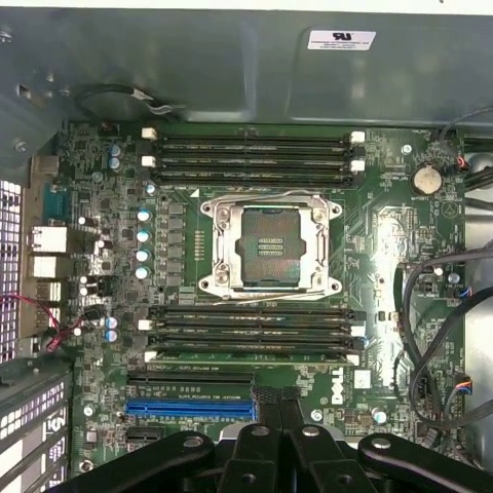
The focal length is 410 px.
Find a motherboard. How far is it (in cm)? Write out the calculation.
Location: (218, 261)
Edges: (43, 298), (400, 290)
Apparent span = sqrt((400 - 43)**2 + (298 - 290)**2) = 357 px
True span ~ 25.7 cm
Depth = focal length * true span / apparent span = 410 * 25.7 / 357 = 29.5 cm
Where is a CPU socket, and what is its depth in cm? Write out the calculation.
Location: (270, 238)
Edges: (213, 247), (328, 247)
Apparent span = 328 - 213 = 115 px
True span ~ 8.4 cm
Depth = focal length * true span / apparent span = 410 * 8.4 / 115 = 29.9 cm
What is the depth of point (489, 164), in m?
0.32
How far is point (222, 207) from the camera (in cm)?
29.8
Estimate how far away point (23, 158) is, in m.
0.25
